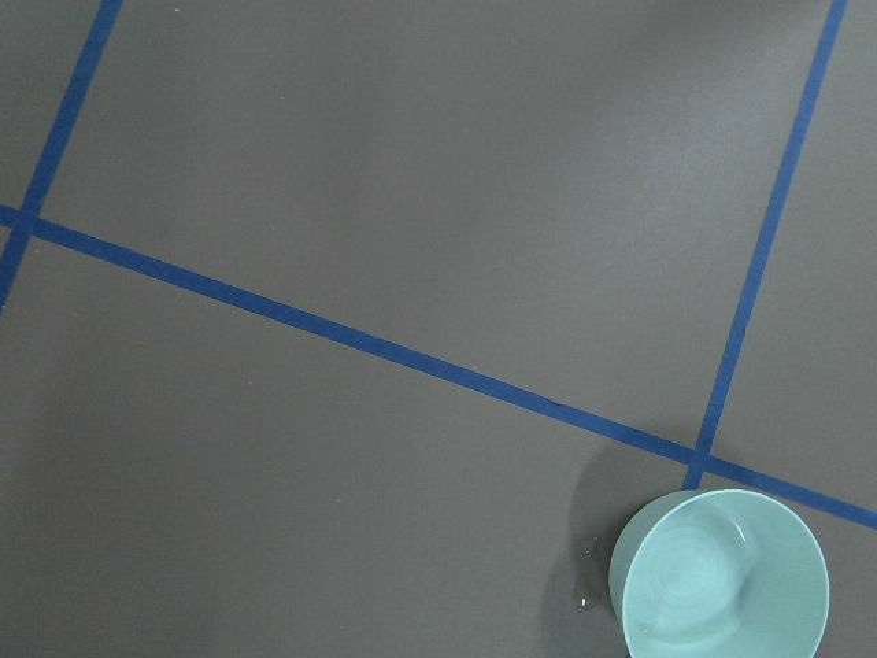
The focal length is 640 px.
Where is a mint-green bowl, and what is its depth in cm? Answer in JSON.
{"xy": [720, 575], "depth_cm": 37.6}
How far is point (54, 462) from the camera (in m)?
0.34
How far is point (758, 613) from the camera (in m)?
0.37
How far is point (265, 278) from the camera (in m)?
0.35
